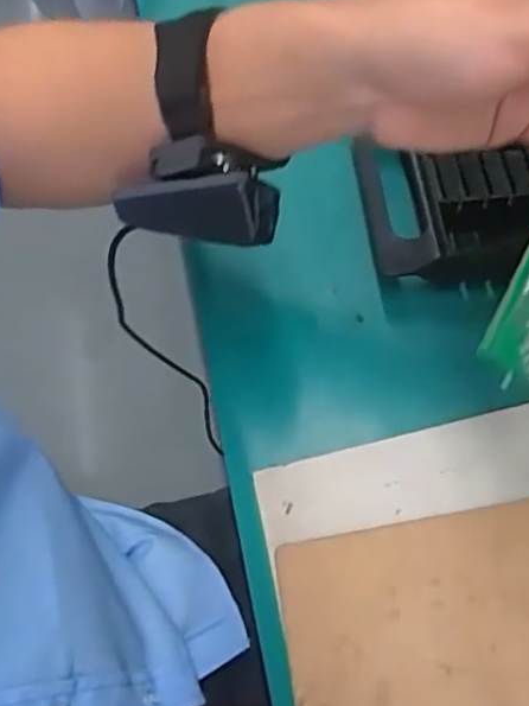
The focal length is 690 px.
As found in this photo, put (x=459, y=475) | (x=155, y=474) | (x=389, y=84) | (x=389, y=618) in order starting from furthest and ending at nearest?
(x=155, y=474)
(x=459, y=475)
(x=389, y=618)
(x=389, y=84)

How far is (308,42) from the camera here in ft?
0.878

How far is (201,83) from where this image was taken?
11.77 inches

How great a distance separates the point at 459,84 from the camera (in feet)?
0.849

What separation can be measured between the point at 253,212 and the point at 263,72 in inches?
2.19

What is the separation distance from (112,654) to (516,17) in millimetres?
369

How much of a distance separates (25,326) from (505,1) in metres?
0.569

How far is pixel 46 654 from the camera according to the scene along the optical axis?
0.346 meters

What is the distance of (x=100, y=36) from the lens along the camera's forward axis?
1.094ft

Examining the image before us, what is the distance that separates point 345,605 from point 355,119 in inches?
8.83

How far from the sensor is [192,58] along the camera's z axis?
302 millimetres

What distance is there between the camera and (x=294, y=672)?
1.052ft

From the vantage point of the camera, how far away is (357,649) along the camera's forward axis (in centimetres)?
31.9

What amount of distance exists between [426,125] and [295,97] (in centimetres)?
5.4

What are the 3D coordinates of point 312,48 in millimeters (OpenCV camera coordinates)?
(20, -116, 267)

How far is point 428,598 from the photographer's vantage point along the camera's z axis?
32.5 cm

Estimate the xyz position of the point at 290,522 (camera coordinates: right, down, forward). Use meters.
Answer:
(0.015, 0.089, 0.357)

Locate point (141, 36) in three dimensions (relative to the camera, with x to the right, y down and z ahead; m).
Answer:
(-0.052, -0.142, 0.325)

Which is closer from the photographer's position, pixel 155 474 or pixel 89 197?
pixel 89 197

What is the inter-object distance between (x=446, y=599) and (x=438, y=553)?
2.3 centimetres

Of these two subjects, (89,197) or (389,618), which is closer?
(389,618)

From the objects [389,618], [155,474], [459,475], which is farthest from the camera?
[155,474]

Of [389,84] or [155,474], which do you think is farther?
[155,474]
